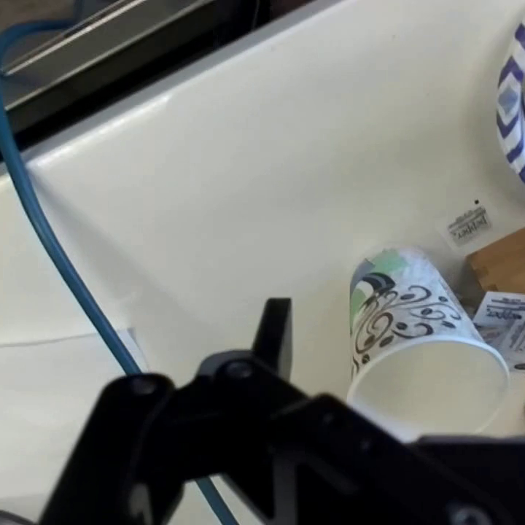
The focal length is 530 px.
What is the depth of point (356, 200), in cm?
34.4
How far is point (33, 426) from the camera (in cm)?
42.9
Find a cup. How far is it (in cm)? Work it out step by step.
Location: (428, 387)
Endpoints: (351, 342), (490, 346)
Size in the image = √((490 − 351)² + (346 − 342)²) = 139 px
Real size ≈ 7.6 cm
Depth = focal length × real size ÷ size in the image = 530 × 7.6 ÷ 139 = 29.0 cm
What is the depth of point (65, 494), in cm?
8.1
